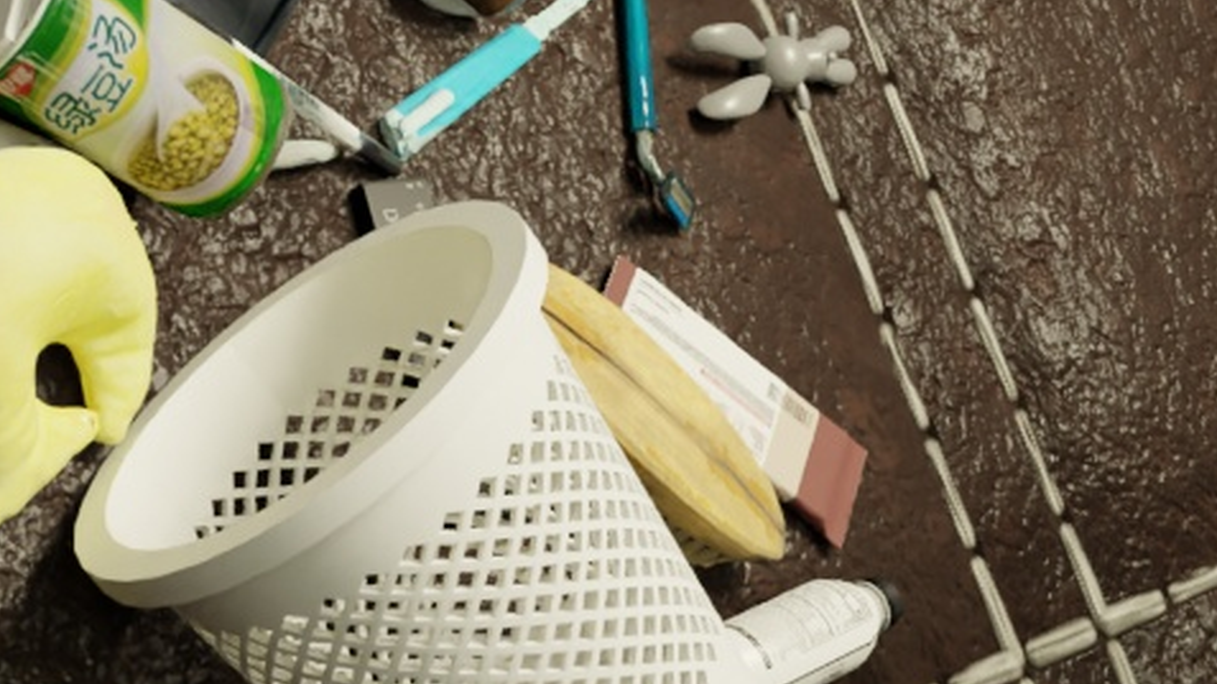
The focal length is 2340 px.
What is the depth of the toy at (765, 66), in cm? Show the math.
Opposite edges: (691, 49), (851, 36)
True size parallel to the image plane ≈ 7.9 cm
Size in the image = sqrt((851 - 691)^2 + (49 - 36)^2) = 161 px
Distance from the camera = focal length * true size / size in the image = 2340 * 7.9 / 161 = 114.8 cm
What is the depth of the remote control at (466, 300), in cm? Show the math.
Opposite edges: (387, 180), (398, 485)
True size parallel to the image plane ≈ 12.8 cm
Size in the image = sqrt((398 - 387)^2 + (485 - 180)^2) = 305 px
Distance from the camera = focal length * true size / size in the image = 2340 * 12.8 / 305 = 98.2 cm
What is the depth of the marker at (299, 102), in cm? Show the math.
Opposite edges: (226, 43), (399, 169)
True size parallel to the image plane ≈ 8.7 cm
Size in the image = sqrt((399 - 226)^2 + (169 - 43)^2) = 214 px
Distance from the camera = focal length * true size / size in the image = 2340 * 8.7 / 214 = 95.1 cm
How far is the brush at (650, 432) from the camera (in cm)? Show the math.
Opposite edges: (560, 268), (757, 562)
True size parallel to the image plane ≈ 15.0 cm
Size in the image = sqrt((757 - 560)^2 + (562 - 268)^2) = 354 px
Distance from the camera = focal length * true size / size in the image = 2340 * 15.0 / 354 = 99.2 cm
